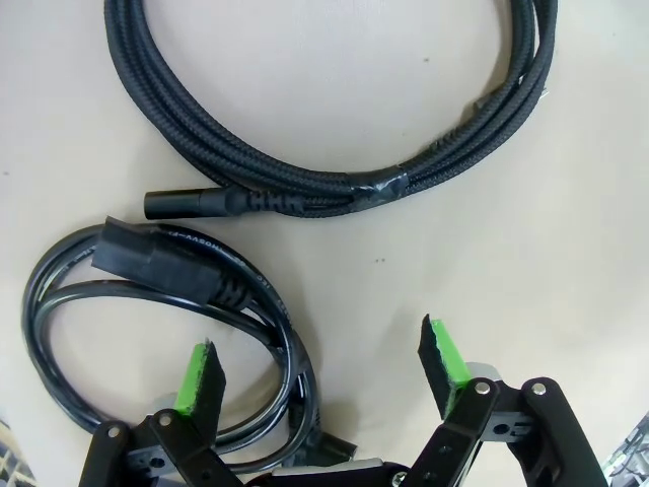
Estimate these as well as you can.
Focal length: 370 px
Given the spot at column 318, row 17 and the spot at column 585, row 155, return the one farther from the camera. spot at column 585, row 155
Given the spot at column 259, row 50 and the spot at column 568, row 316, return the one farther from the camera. spot at column 568, row 316
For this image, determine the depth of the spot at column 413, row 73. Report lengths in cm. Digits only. 12.3
